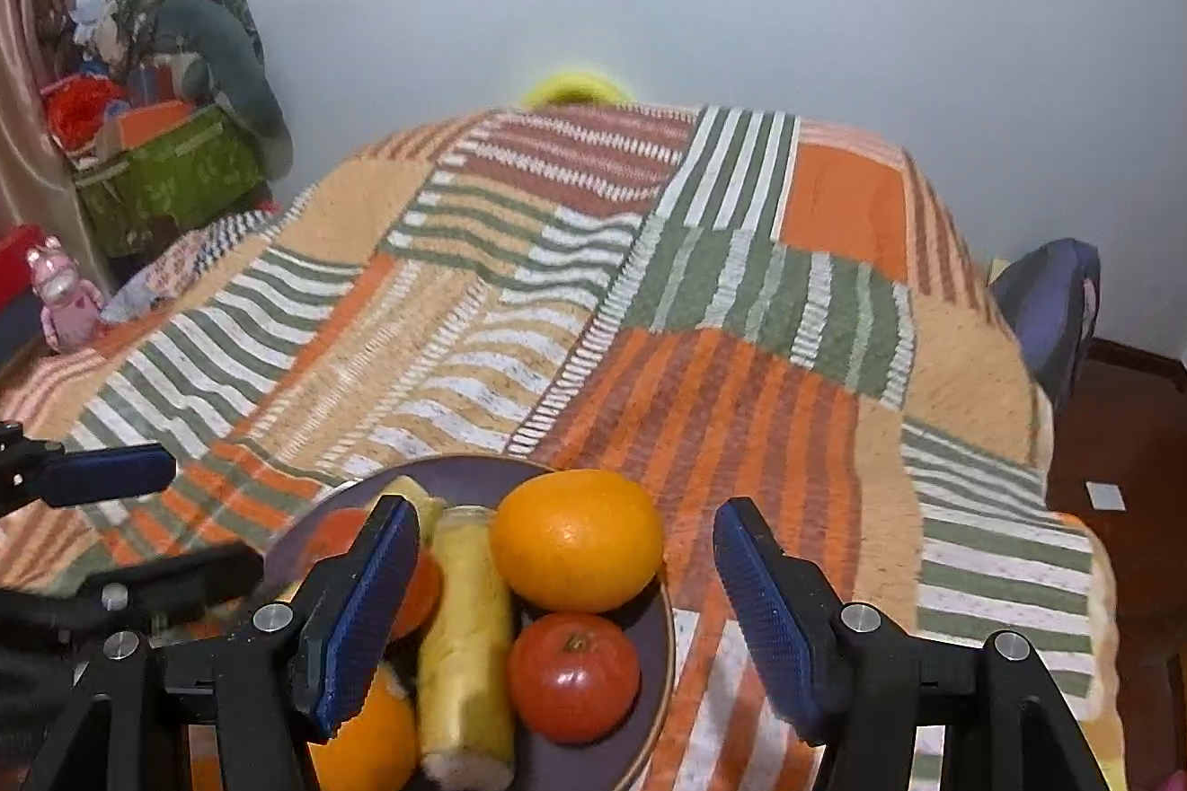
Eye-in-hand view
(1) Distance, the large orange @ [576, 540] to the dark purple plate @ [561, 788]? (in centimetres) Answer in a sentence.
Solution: The estimated distance from the dark purple plate @ [561, 788] to the large orange @ [576, 540] is 9.3 cm.
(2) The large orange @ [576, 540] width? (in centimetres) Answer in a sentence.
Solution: A gripper closing on the large orange @ [576, 540] needs an opening of about 6.3 cm.
